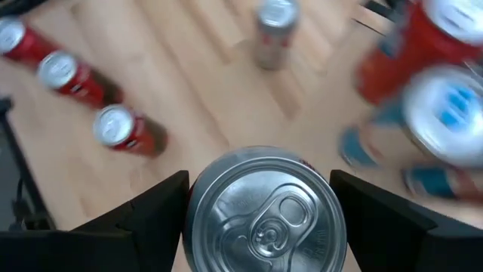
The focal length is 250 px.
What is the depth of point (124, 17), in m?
0.49
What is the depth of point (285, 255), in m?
0.08
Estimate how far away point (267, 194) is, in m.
0.09
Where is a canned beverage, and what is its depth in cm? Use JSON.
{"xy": [264, 211], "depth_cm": 8.4}
